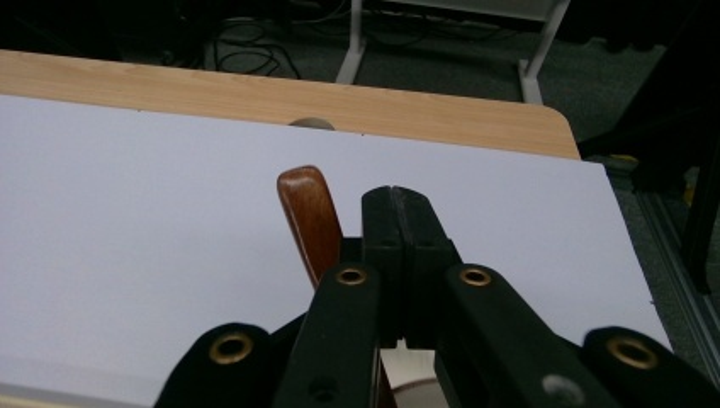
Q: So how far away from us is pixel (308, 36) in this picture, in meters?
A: Roughly 1.725 m.
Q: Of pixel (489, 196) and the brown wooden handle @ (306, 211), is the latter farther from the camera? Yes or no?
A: No.
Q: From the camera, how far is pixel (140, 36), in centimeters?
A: Roughly 151.1 cm.
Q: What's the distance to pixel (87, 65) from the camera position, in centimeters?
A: Roughly 40.1 cm.
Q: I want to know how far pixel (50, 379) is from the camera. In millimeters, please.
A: Roughly 189 mm.
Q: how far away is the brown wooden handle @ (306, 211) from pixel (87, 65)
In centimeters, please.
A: Roughly 44.5 cm.
